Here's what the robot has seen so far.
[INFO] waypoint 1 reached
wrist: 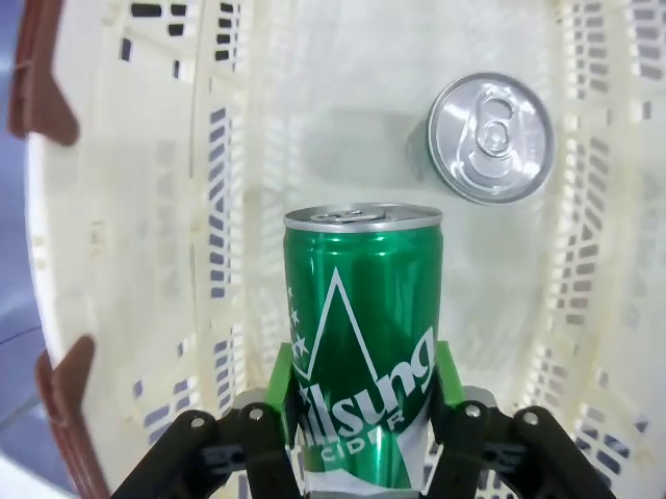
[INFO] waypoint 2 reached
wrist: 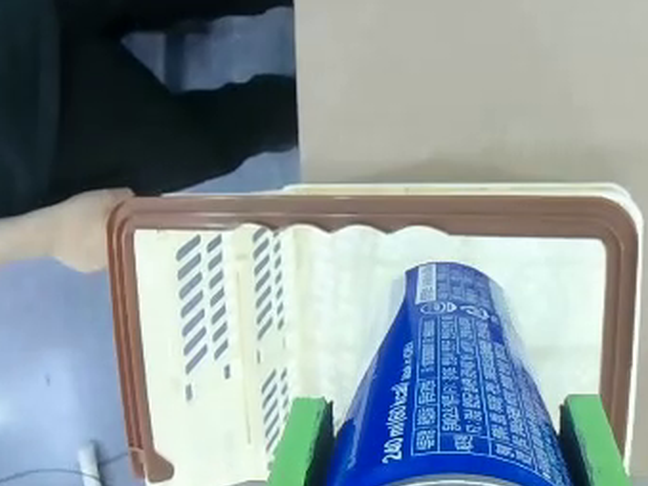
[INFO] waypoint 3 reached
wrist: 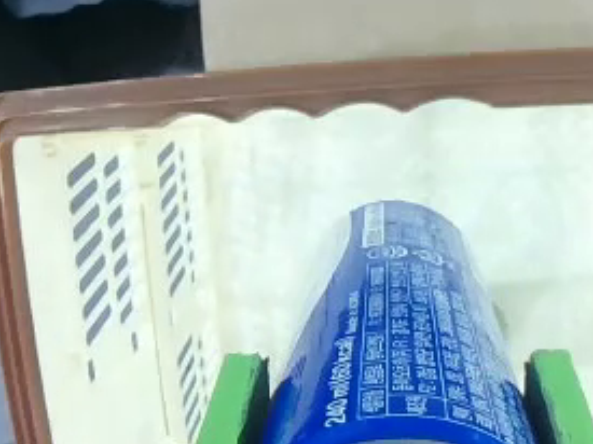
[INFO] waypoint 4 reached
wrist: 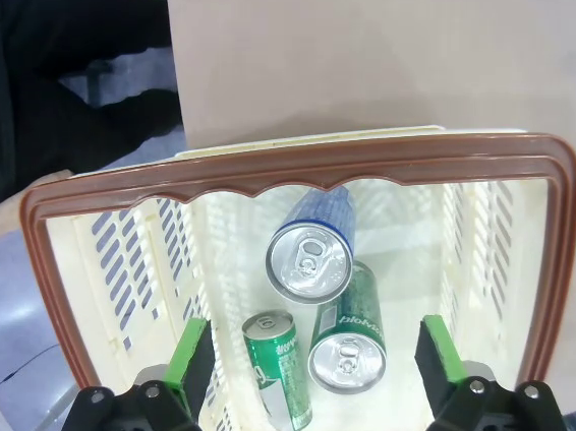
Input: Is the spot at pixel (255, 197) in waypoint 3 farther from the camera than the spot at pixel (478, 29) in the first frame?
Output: yes
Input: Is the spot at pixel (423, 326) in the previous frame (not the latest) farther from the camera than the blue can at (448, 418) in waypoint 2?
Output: yes
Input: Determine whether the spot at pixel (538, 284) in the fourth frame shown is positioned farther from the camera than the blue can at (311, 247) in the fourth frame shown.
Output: no
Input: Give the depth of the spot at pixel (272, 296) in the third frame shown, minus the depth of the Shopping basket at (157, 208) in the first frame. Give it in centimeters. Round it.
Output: 30
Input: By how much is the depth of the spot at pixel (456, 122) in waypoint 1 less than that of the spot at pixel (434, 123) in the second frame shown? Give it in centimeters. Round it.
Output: 34
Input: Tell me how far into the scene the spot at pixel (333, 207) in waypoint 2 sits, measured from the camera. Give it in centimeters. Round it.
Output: 29
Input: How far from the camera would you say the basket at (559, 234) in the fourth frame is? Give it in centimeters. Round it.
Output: 11
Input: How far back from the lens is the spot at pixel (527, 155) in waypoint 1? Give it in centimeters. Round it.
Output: 13
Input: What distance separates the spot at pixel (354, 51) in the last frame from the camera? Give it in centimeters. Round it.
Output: 29
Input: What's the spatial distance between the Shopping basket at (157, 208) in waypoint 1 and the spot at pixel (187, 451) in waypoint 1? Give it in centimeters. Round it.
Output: 11
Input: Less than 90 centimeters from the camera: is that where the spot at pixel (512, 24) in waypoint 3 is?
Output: yes
